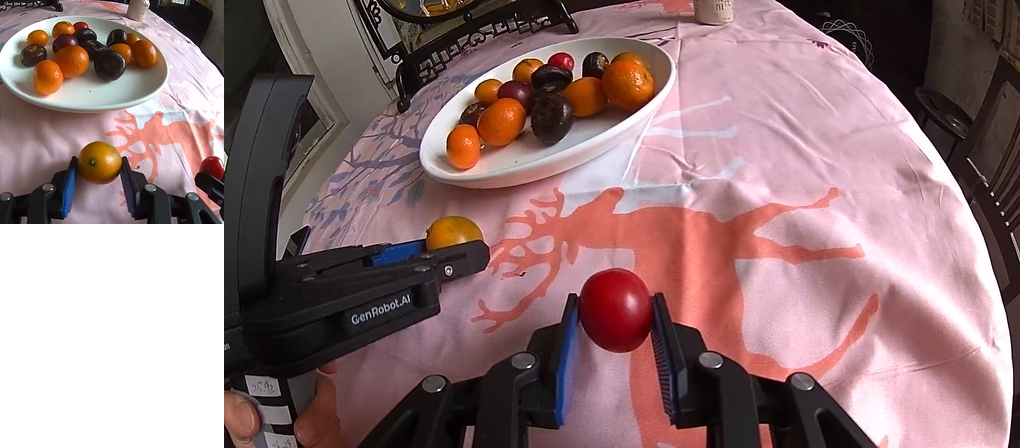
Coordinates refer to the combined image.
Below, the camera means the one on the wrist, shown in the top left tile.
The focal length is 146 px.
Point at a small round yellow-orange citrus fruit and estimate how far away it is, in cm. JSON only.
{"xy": [99, 162], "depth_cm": 10.0}
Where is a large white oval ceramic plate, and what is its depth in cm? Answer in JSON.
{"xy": [89, 100], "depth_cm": 16.5}
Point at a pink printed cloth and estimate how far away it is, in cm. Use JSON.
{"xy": [181, 105], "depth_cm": 19.3}
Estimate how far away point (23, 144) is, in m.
0.135
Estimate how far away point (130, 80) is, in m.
0.197
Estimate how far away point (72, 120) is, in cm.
15.7
